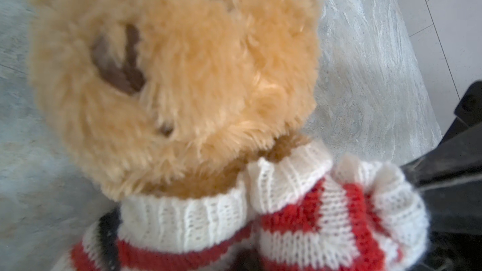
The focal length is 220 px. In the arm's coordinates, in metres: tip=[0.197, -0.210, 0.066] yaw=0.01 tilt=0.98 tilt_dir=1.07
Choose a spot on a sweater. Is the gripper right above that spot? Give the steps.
Sweater: pixel (333, 226)
Where the gripper would land: (250, 267)
Error right in the picture ≈ 0.000 m
Error up in the picture ≈ 0.015 m
Picture right, in the arm's axes = (cos(yaw), sin(yaw)) = (cos(0.01), sin(0.01)) = (1.000, 0.010)
Picture up, in the arm's axes = (-sin(yaw), cos(yaw)) = (-0.010, 1.000)
Move = error right × picture right + error up × picture up = 0.000 × (1.000, 0.010) + 0.015 × (-0.010, 1.000) = (0.000, 0.015) m
New position = tip + move = (0.197, -0.210) + (0.000, 0.015) = (0.197, -0.195) m
Length of the move = √(0.000² + 0.015²) = 0.015 m
Lined up (within 0.02 m)? 0.015 < 0.02, so yes
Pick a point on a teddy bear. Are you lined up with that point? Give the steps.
Teddy bear: pixel (175, 39)
Where the gripper would land: (250, 267)
Error right in the picture ≈ -0.049 m
Error up in the picture ≈ 0.062 m
Picture right, in the arm's axes = (cos(yaw), sin(yaw)) = (cos(0.01), sin(0.01)) = (1.000, 0.010)
Picture up, in the arm's axes = (-sin(yaw), cos(yaw)) = (-0.010, 1.000)
Move = error right × picture right + error up × picture up = -0.049 × (1.000, 0.010) + 0.062 × (-0.010, 1.000) = (-0.050, 0.062) m
New position = tip + move = (0.197, -0.210) + (-0.050, 0.062) = (0.147, -0.148) m
Length of the move = √((-0.050)² + 0.062²) = 0.080 m
Lined up (within 0.02 m)? 0.080 ≥ 0.02, so no
